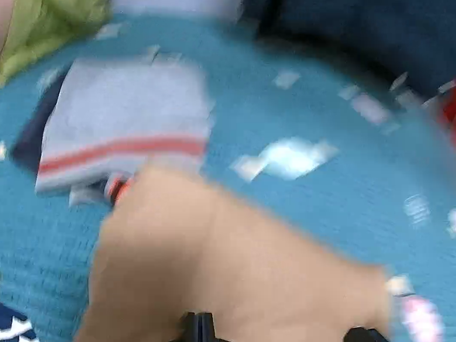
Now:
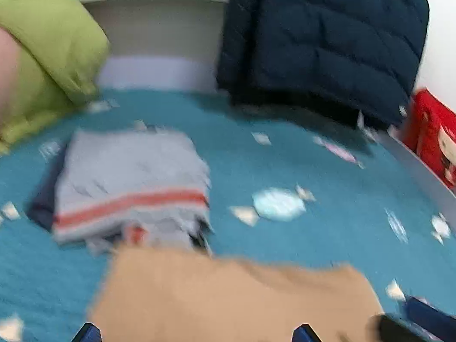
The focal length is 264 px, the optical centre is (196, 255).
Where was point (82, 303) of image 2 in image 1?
[57, 257]
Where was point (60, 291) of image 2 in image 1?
[38, 246]
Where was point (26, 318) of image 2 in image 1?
[6, 274]
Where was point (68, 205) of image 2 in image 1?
[54, 148]
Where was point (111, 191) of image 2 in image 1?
[99, 135]
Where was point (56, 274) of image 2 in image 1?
[36, 226]
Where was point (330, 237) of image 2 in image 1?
[338, 209]
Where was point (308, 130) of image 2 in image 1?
[337, 81]
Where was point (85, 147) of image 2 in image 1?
[79, 81]
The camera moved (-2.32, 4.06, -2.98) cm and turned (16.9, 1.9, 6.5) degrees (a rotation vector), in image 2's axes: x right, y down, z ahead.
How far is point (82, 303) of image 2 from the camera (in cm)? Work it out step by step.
In image 1: (57, 257)
Lens distortion: too large to triangulate
Depth ≈ 25.4 cm
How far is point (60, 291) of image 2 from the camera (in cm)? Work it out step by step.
In image 1: (38, 246)
Lens distortion: too large to triangulate
Depth ≈ 25.9 cm
